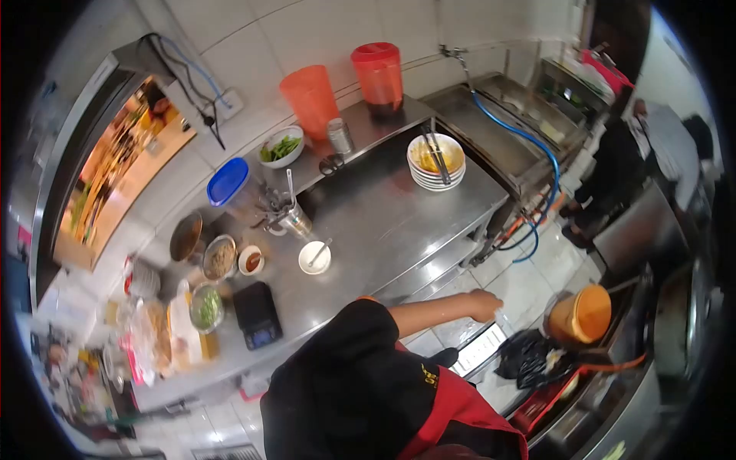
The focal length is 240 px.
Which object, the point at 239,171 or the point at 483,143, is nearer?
the point at 239,171

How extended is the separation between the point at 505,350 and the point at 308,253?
1.207m

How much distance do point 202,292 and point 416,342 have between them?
1079mm

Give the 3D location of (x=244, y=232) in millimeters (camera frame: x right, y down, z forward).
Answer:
(-462, 1, 778)

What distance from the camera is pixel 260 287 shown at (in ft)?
2.027

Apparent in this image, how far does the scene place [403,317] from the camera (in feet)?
1.237

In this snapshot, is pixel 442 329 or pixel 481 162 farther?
pixel 442 329

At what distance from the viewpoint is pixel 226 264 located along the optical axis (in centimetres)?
72.1

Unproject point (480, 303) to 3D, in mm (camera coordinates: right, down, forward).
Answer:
(227, 146, 434)

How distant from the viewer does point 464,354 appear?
1.193m

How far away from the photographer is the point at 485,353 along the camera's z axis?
1.136m

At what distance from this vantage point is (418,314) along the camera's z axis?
38.6cm

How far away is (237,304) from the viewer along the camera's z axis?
62.0 cm

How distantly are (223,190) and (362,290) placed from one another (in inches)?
20.48

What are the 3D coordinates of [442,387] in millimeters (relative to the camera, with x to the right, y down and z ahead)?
(83, 180, 221)

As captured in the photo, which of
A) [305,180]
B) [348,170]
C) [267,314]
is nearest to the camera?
[267,314]

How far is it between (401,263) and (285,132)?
0.587 m

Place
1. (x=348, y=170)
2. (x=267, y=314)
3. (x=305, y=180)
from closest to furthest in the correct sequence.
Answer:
(x=267, y=314), (x=305, y=180), (x=348, y=170)

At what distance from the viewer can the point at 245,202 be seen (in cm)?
72.4

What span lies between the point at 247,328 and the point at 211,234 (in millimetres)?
400

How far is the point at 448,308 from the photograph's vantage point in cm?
40.6

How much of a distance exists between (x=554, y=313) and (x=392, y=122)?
4.990 ft
